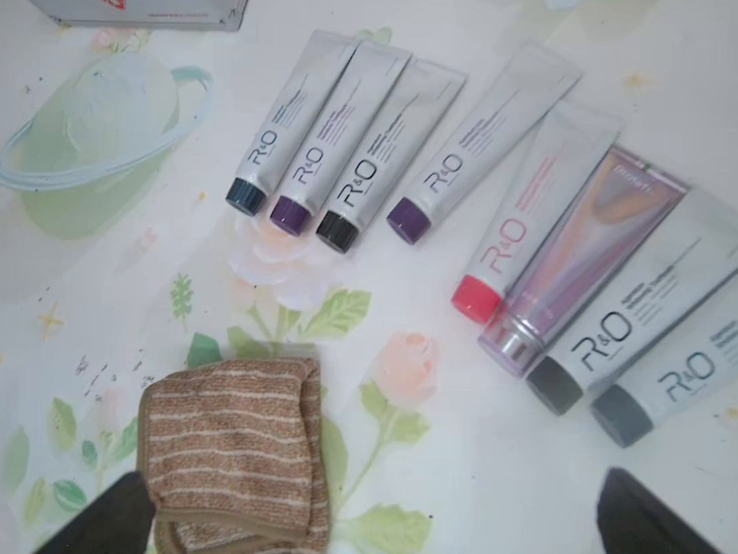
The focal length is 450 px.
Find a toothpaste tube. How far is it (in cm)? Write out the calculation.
Pixel: (358, 187)
Edges: (323, 242), (440, 66)
Apparent size = √((440 − 323)² + (242 − 66)²) = 211 px
Actual size ≈ 16.3 cm
Distance from the camera = focal length × actual size ÷ apparent size = 450 × 16.3 ÷ 211 = 34.8 cm
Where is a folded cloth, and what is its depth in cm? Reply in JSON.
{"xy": [235, 453], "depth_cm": 29.5}
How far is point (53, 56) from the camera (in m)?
0.509
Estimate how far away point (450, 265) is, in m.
0.318
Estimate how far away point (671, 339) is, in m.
0.257
